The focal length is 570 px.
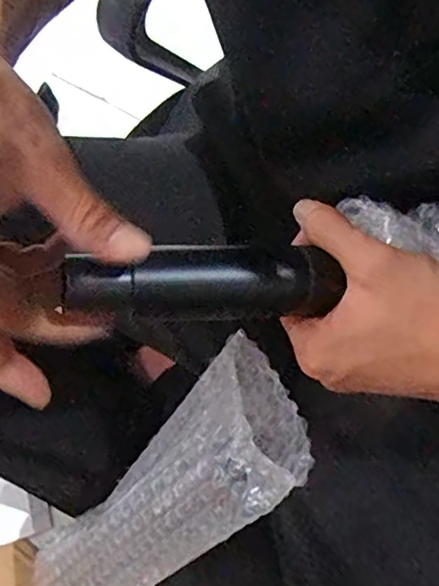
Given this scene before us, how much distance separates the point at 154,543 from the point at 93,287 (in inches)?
7.78

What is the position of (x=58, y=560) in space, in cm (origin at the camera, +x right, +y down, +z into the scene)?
(-11.8, 19.2, 43.9)

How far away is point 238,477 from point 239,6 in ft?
0.941

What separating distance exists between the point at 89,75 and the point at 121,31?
271 millimetres

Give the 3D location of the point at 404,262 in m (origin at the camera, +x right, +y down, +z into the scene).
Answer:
(0.080, -0.015, 0.254)

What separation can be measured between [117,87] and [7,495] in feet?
1.730

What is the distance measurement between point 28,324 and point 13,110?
0.091 meters

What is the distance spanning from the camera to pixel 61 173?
0.727 ft

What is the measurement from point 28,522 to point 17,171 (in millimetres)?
398

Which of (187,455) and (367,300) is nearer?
(367,300)

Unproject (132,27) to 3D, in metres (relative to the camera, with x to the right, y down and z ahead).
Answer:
(-0.077, -0.236, 0.479)

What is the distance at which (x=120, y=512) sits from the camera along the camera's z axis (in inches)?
15.16

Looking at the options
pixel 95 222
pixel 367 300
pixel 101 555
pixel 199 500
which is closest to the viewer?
pixel 95 222

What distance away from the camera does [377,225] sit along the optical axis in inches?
11.03

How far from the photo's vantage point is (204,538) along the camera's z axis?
351mm

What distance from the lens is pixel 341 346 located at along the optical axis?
0.268 meters

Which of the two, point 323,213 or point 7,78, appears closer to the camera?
point 7,78

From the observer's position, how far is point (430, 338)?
0.814 feet

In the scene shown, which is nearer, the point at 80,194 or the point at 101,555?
the point at 80,194

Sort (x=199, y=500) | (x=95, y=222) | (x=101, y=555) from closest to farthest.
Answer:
(x=95, y=222) < (x=199, y=500) < (x=101, y=555)

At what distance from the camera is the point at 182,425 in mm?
378

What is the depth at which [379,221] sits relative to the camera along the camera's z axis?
0.280 metres

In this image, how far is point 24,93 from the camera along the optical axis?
22.7cm
